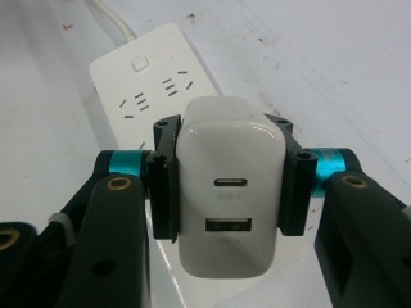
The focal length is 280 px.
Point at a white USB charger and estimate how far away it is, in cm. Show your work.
Location: (230, 245)
Opposite edges: (180, 187), (280, 187)
Span in pixels = 280 - 180 = 100 px
Real span ≈ 3.1 cm
Depth = focal length * real span / span in pixels = 280 * 3.1 / 100 = 8.7 cm
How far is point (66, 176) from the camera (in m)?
0.246
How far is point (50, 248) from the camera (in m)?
0.063
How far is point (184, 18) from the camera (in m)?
0.278
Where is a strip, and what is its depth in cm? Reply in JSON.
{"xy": [139, 83], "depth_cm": 22.7}
